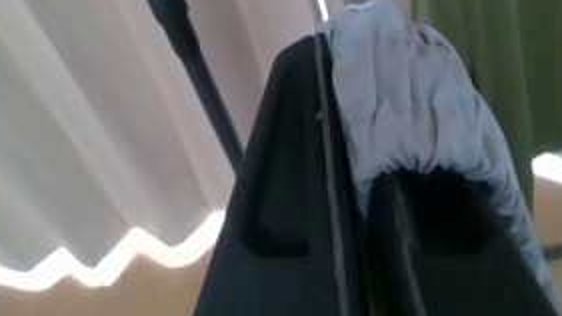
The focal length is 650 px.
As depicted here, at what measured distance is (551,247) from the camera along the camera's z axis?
1158 millimetres

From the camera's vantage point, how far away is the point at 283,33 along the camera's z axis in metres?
0.881

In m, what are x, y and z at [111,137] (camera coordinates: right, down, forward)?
(-0.260, -0.035, 1.009)

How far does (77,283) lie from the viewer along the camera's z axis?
4.478ft

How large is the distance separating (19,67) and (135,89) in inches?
6.23

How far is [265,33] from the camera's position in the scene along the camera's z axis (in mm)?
880

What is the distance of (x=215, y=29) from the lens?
2.840 ft

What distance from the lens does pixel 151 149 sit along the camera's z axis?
3.421ft

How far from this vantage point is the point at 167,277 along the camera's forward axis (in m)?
1.319

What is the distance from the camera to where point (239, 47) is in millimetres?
894

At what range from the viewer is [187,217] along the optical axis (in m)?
1.206

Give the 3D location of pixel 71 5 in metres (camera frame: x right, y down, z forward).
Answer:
(-0.263, -0.193, 0.805)

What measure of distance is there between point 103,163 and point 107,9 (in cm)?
31.6

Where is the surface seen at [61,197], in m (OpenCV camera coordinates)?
(-0.373, 0.063, 1.128)
